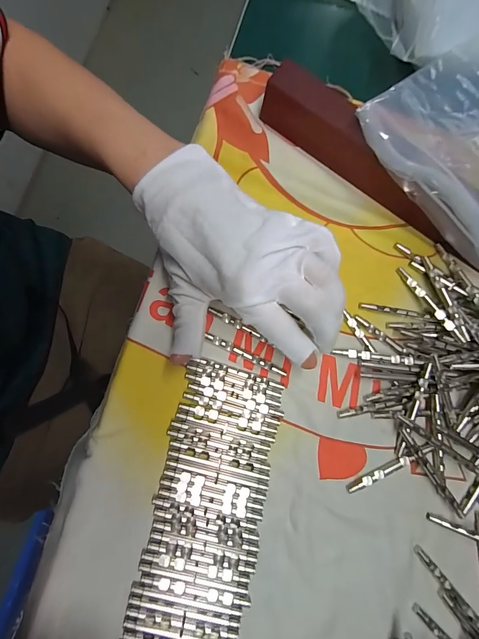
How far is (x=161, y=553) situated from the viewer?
0.200m

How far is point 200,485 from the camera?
0.682ft

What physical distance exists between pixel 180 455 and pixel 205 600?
0.273 feet

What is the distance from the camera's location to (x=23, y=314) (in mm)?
304

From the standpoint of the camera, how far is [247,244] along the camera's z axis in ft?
0.590

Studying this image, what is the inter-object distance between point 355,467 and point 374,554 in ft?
0.169

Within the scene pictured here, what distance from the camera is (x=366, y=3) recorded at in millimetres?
281

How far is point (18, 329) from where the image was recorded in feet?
0.966

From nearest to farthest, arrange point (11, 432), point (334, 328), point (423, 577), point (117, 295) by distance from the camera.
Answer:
point (334, 328) < point (423, 577) < point (11, 432) < point (117, 295)

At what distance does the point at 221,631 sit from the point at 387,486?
5.33 inches

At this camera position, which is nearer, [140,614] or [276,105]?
[140,614]

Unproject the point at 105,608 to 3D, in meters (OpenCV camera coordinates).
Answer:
(-0.081, 0.174, 0.197)

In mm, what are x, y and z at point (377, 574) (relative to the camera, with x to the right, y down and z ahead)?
(88, 163, 211)

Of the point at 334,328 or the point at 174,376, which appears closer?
the point at 334,328

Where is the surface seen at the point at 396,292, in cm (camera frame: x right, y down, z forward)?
(12.2, -2.2, 24.5)

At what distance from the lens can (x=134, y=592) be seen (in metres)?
0.195

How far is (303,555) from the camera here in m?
0.210

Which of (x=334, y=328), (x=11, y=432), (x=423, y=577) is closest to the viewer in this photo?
(x=334, y=328)

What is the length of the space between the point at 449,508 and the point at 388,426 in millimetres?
66

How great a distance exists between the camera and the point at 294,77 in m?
0.218

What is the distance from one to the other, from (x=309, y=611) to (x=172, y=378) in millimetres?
168

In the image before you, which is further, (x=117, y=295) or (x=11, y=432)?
(x=117, y=295)

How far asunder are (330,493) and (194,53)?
5.798 feet
